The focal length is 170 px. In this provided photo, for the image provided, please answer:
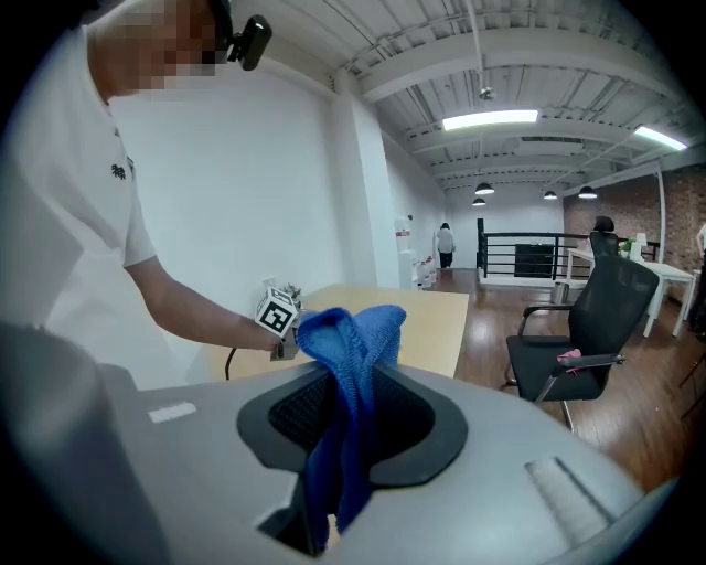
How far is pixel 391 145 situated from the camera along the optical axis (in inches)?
87.82

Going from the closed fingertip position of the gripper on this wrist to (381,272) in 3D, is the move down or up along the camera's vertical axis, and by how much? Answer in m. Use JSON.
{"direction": "up", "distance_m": 0.114}

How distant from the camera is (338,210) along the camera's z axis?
1411 mm

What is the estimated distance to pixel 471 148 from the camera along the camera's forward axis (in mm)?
2800

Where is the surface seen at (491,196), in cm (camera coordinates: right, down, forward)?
(437.8, -265.4, 421.6)

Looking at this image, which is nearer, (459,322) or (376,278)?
(459,322)

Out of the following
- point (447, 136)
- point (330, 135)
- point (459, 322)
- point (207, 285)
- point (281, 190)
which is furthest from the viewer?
point (447, 136)

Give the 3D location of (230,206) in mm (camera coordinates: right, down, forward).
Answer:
(-704, -398, 751)

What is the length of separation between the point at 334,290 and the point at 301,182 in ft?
2.78

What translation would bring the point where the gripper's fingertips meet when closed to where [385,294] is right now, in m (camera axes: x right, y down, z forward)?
(0.183, 0.042, 0.897)

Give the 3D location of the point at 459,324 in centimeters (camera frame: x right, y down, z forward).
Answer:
(38.7, 17.6, 55.8)

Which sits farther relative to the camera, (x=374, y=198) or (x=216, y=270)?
(x=374, y=198)

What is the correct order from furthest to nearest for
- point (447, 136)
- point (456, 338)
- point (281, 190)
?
point (447, 136)
point (281, 190)
point (456, 338)

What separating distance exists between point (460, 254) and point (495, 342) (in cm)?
477.9

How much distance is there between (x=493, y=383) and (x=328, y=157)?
2.29 meters

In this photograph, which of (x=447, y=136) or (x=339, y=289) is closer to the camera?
(x=339, y=289)

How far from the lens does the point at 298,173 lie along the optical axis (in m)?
1.07

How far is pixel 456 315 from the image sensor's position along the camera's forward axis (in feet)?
2.06

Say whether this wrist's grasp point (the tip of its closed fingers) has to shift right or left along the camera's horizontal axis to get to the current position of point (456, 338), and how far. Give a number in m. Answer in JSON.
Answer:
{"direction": "right", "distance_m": 0.339}

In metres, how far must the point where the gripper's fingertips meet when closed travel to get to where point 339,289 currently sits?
1.14

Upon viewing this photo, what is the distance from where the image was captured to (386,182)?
63.56 inches

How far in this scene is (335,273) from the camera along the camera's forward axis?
1.43m

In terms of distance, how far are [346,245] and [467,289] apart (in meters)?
2.48

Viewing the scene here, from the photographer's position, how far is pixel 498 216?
167.25 inches

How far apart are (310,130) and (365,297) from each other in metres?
1.43

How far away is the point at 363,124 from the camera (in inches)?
49.51

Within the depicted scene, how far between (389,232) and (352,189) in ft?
1.91
